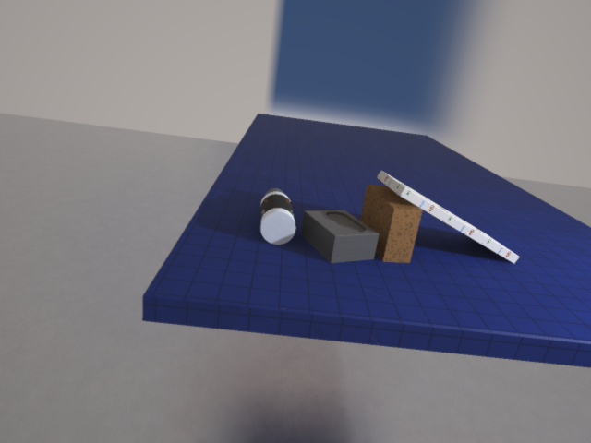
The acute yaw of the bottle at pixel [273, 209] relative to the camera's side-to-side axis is 86 degrees.
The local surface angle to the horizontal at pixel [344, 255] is 90 degrees.
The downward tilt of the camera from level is 20 degrees.
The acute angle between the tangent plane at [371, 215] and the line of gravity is 0 degrees.
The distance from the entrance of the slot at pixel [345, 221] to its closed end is 3 mm.
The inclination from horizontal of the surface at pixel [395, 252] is 90 degrees.
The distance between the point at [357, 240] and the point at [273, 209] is 107 mm.
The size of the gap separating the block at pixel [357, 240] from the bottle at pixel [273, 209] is 13 mm.
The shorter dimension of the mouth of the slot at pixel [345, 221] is 30 mm.
